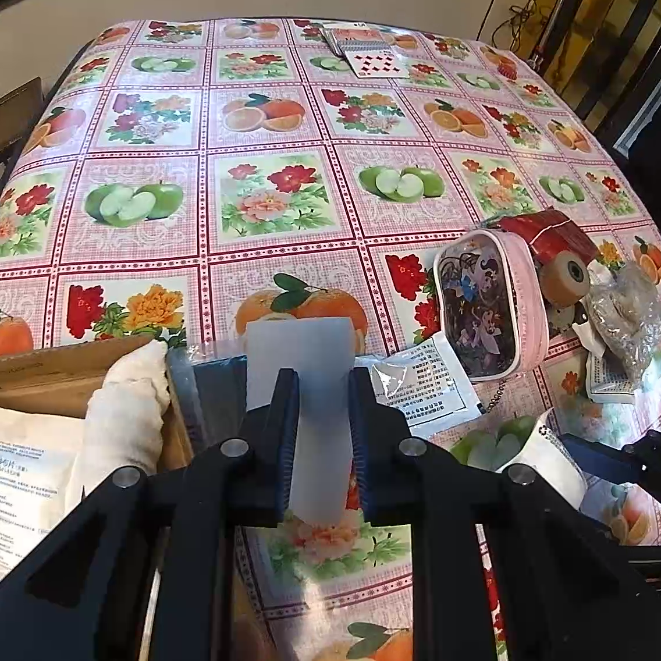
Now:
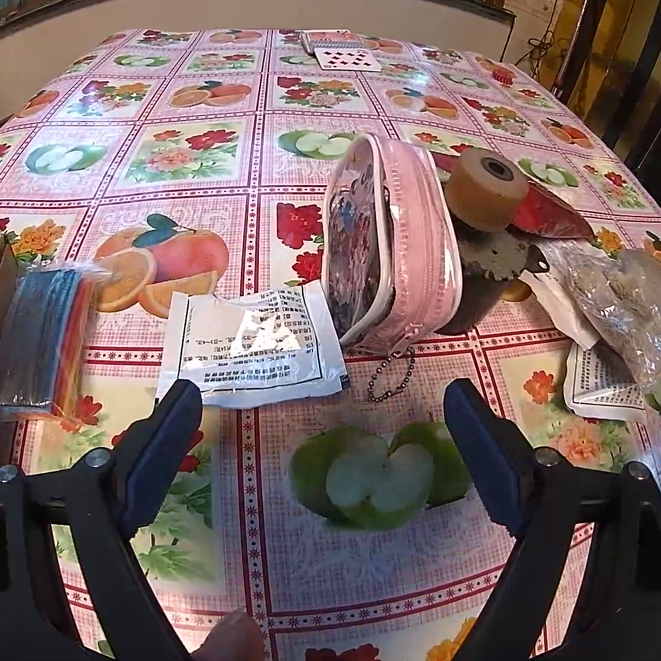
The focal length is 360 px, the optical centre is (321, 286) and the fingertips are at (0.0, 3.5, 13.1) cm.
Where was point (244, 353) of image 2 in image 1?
[407, 397]
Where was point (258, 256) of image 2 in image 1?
[387, 311]
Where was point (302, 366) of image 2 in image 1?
[451, 401]
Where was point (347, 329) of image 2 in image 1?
[478, 374]
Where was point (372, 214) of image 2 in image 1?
[507, 309]
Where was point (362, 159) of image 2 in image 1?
[481, 247]
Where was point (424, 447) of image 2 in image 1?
[514, 434]
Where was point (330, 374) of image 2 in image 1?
[470, 404]
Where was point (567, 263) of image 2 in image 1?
[589, 296]
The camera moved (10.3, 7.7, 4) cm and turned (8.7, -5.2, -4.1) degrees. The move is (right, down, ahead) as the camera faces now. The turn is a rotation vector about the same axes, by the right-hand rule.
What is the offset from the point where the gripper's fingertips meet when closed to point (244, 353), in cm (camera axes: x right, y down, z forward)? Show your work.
Same point in image 1: (407, 397)
Lens distortion: small
Without the rotation = (407, 397) rotated by (-8.7, 5.2, 4.1) degrees = (438, 472)
Shift in x = 438 - 244 = 194 px
Pixels from centre = 438 - 321 = 117 px
Depth = (focal length · move right - pixels from centre · move ahead) / shift = (360 · 10.3 - 117 · 4) / 194 = (3708 - 468) / 194 = 3240 / 194 = 16.7 cm
Right of the camera ≈ -3.7 cm
Down from the camera ≈ 3.2 cm
From the fingertips = (right, down, depth) - fingertips = (-3.7, 3.2, 16.7) - (0.0, 3.5, 13.1) = (-3.7, -0.3, 3.6) cm
If I closed now, would that point be between the fingertips? no
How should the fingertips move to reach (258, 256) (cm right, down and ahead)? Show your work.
Same point in image 1: (387, 311)
Lens distortion: small
Without the rotation = (387, 311) rotated by (-8.7, 5.2, 4.1) degrees = (419, 374)
Shift in x = 419 - 258 = 161 px
Pixels from centre = 419 - 321 = 98 px
Depth = (focal length · move right - pixels from centre · move ahead) / shift = (360 · 10.3 - 98 · 4) / 161 = (3708 - 392) / 161 = 3316 / 161 = 20.6 cm
Right of the camera = (x - centre x) · depth / focal length = (258 - 321) · 20.6 / 360 = -3.6 cm
Down from the camera = (y - centre y) · depth / focal length = (256 - 286) · 20.6 / 360 = -1.7 cm
From the fingertips = (right, down, depth) - fingertips = (-3.6, -1.7, 20.6) - (0.0, 3.5, 13.1) = (-3.6, -5.2, 7.5) cm
If I closed now, would that point be between the fingertips? no
